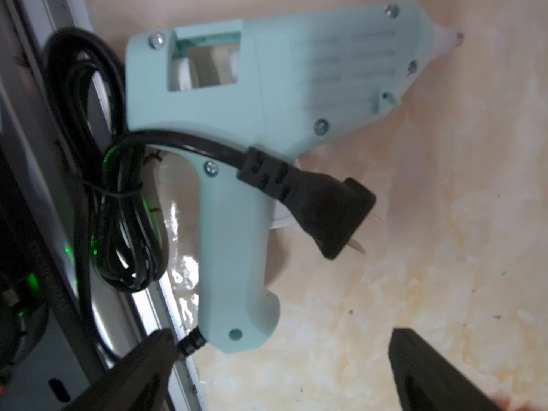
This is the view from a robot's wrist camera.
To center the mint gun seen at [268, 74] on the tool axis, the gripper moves 0.004 m left and 0.085 m up.
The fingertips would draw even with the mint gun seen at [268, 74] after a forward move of 0.023 m.
